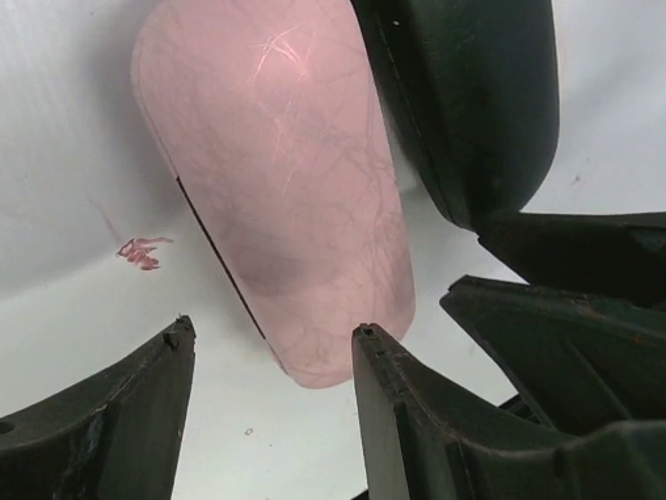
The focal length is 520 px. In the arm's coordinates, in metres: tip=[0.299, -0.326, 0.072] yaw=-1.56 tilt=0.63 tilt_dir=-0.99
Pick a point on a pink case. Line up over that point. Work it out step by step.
Pink case: at (252, 78)
Going straight down, the gripper lands at: (240, 294)
Error right in the image ≈ 0.004 m
Error up in the image ≈ 0.067 m
Image right, in the arm's axes = (cos(yaw), sin(yaw)) = (cos(-1.56), sin(-1.56)) = (0.011, -1.000)
Image up, in the arm's axes = (-sin(yaw), cos(yaw)) = (1.000, 0.011)
Move = error right × image right + error up × image up = 0.004 × (0.011, -1.000) + 0.067 × (1.000, 0.011) = (0.067, -0.003) m
New position = tip + move = (0.299, -0.326) + (0.067, -0.003) = (0.366, -0.329) m
Length of the move = √(0.067² + (-0.003)²) = 0.067 m
Lined up already (within 0.02 m)? 0.067 ≥ 0.02, so no
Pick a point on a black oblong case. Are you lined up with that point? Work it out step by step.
Black oblong case: at (456, 22)
Going straight down, the gripper lands at: (240, 294)
Error right in the image ≈ 0.072 m
Error up in the image ≈ 0.076 m
Image right, in the arm's axes = (cos(yaw), sin(yaw)) = (cos(-1.56), sin(-1.56)) = (0.011, -1.000)
Image up, in the arm's axes = (-sin(yaw), cos(yaw)) = (1.000, 0.011)
Move = error right × image right + error up × image up = 0.072 × (0.011, -1.000) + 0.076 × (1.000, 0.011) = (0.077, -0.071) m
New position = tip + move = (0.299, -0.326) + (0.077, -0.071) = (0.376, -0.397) m
Length of the move = √(0.077² + (-0.071)²) = 0.105 m
Lined up (within 0.02 m)? 0.105 ≥ 0.02, so no
